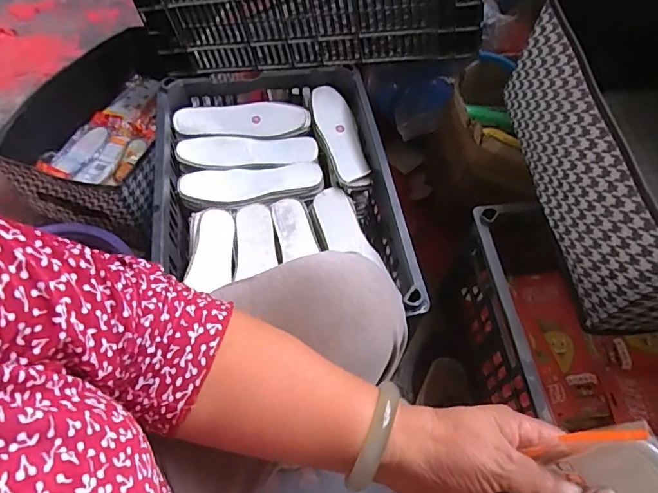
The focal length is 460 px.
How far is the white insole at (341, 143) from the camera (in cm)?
77.2
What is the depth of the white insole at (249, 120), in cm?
79.1
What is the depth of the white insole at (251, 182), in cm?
74.3
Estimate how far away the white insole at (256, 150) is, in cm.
77.3
